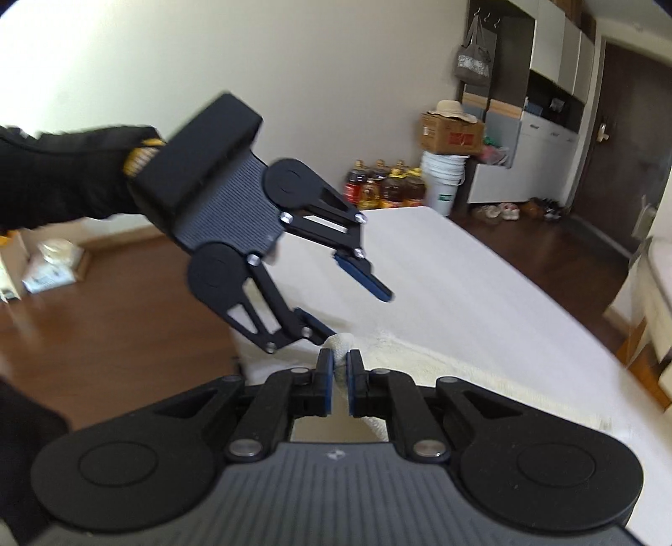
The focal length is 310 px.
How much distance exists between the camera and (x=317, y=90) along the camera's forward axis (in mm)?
1521

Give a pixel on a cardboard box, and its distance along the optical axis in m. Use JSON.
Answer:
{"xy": [452, 129], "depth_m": 1.728}

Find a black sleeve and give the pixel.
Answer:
[55,177]

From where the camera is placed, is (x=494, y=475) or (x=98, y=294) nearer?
(x=494, y=475)

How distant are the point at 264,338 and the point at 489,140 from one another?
2.39 meters

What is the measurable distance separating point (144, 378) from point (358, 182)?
5.179 feet

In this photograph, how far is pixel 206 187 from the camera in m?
0.19

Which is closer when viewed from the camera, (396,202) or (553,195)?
(396,202)

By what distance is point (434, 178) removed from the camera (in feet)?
6.37

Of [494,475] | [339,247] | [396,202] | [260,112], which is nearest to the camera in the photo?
[494,475]

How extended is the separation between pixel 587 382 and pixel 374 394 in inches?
11.99

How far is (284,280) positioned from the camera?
34.2cm

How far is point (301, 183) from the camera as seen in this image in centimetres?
22.9

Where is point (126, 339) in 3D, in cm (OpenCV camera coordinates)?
(-84.1, 21.9, 102.8)

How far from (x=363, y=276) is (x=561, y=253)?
2.35 metres

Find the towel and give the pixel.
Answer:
(441, 365)

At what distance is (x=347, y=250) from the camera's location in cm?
24.3

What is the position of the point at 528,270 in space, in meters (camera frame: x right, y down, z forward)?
(1.170, -0.085, 1.650)

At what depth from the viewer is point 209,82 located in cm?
125.6

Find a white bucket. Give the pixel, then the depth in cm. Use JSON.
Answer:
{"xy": [444, 180], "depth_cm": 192.7}

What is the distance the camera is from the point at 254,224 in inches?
8.52
